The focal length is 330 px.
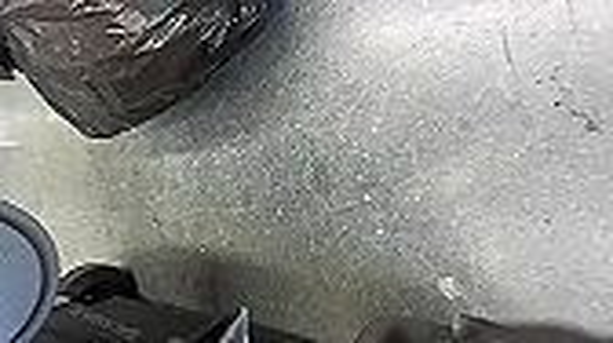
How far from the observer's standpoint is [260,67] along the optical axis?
0.424m

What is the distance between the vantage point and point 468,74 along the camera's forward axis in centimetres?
29.1

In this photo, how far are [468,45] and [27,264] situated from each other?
406 millimetres

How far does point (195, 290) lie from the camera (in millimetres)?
533

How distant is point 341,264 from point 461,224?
0.453 ft

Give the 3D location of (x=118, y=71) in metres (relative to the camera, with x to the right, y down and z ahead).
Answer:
(-0.185, -0.099, 0.325)

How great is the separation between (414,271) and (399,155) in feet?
0.385

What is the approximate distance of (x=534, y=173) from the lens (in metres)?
0.267

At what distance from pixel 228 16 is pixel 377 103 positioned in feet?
0.551

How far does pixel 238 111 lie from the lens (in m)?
0.450

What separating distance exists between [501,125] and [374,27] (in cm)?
15.7

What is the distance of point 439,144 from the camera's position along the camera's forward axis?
30.8 centimetres

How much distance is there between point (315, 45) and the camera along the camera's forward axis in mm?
377

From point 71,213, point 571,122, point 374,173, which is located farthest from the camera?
point 71,213

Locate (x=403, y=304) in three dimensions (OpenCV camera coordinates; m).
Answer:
(0.099, 0.136, 0.336)

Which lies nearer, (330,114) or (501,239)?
(501,239)

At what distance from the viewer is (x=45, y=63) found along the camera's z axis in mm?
341

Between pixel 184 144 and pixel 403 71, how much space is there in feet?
1.170

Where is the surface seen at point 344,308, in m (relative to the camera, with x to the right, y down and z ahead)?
(0.044, 0.156, 0.375)

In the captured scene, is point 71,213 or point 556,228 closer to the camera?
point 556,228

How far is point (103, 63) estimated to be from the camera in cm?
32.1

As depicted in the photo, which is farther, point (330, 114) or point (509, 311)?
point (330, 114)

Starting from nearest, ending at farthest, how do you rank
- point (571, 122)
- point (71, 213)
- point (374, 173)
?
point (571, 122)
point (374, 173)
point (71, 213)
